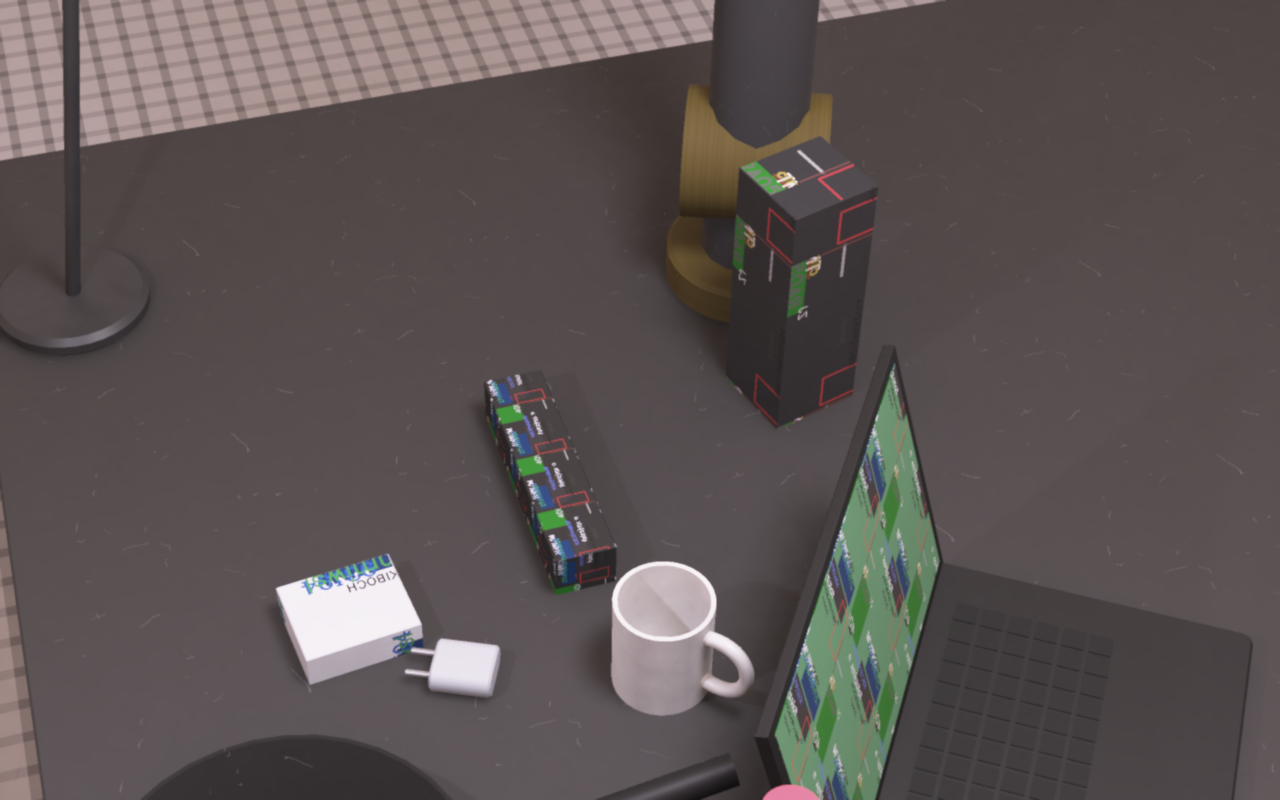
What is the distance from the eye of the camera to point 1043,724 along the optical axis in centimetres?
140.8

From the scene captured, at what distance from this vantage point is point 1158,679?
1.437 meters

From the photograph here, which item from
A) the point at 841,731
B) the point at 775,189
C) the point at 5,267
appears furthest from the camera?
the point at 5,267

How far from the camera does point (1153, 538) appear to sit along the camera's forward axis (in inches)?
60.89

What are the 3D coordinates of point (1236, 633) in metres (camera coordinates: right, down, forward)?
(0.417, 0.163, 1.468)

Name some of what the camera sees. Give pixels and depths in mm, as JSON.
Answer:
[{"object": "mug", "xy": [669, 661], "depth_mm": 1382}]

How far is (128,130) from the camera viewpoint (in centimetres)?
328.1

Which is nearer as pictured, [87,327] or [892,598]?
[892,598]

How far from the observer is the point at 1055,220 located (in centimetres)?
180.9

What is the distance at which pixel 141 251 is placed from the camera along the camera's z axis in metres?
1.758

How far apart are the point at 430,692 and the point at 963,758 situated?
362 millimetres

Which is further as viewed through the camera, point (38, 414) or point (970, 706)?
point (38, 414)

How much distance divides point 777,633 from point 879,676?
0.432ft

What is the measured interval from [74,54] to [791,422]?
599 millimetres

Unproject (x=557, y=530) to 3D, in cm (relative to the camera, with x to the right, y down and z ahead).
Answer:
(-5.9, 9.3, 149.0)

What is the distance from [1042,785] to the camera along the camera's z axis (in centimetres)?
137.1

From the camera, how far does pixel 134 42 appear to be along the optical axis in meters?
3.451

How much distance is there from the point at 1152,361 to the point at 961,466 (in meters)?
0.205
